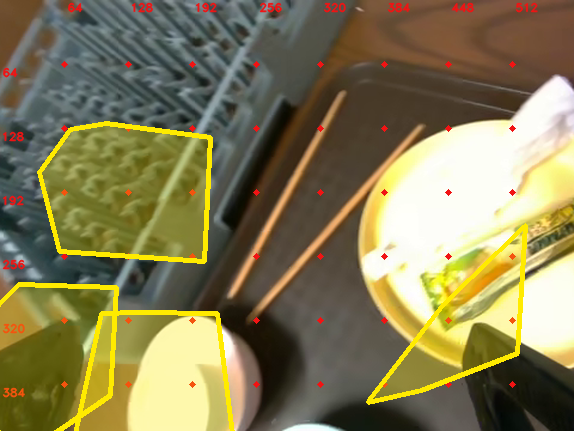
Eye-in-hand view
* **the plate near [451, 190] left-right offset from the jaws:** right: 0.139 m
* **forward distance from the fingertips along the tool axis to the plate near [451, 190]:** 0.206 m
